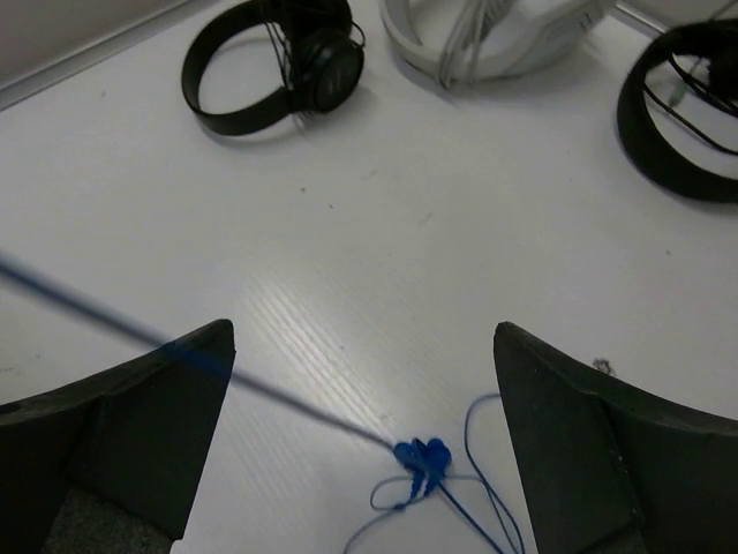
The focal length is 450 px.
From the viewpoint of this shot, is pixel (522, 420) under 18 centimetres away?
yes
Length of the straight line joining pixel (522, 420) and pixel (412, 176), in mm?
roughly 289 millimetres
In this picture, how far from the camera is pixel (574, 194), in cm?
roughly 36.7 centimetres
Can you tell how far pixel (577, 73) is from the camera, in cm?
roughly 42.9 centimetres
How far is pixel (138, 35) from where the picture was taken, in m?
roughly 0.506 metres
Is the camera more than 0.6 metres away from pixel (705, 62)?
no
